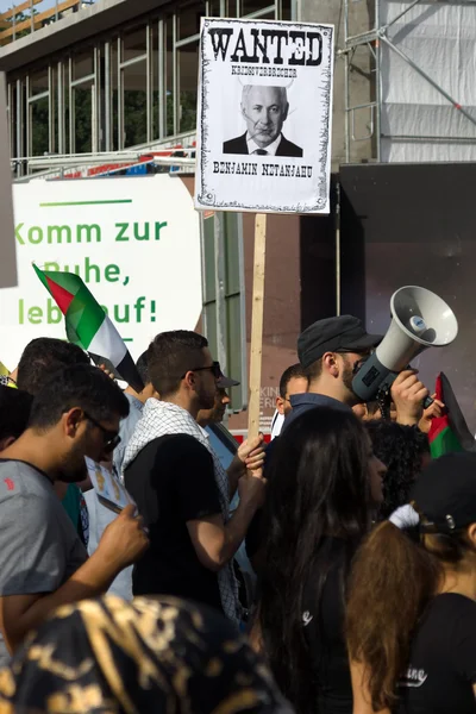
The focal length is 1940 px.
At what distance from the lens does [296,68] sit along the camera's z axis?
1136cm

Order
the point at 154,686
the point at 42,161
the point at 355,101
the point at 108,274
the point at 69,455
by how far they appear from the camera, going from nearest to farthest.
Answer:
the point at 154,686, the point at 69,455, the point at 108,274, the point at 42,161, the point at 355,101

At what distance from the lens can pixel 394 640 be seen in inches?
168

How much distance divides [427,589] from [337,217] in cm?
1784

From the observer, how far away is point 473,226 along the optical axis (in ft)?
69.4

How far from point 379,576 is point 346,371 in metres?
3.02

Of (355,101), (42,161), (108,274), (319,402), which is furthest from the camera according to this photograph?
(355,101)

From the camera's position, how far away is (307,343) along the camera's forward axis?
7441 mm

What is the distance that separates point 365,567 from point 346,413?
30.8 inches

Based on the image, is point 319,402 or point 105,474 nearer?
point 105,474

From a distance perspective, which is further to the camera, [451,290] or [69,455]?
[451,290]

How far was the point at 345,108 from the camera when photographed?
24.3 metres

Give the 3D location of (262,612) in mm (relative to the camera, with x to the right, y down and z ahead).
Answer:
(63, 658, 5009)

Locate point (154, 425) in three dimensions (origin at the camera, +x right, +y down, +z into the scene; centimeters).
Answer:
(-29, 23, 661)

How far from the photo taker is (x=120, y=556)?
4.96m

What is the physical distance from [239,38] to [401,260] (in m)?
10.8

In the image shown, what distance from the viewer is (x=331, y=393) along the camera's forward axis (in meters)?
7.26

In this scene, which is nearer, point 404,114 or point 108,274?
point 108,274

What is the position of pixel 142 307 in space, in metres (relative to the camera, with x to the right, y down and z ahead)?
(-0.85, -0.44, 17.26)

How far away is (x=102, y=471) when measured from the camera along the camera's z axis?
5.22 metres

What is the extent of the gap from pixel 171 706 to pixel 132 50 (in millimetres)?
31207

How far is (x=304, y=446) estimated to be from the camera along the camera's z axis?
5.02 m

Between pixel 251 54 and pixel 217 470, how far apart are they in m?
5.09
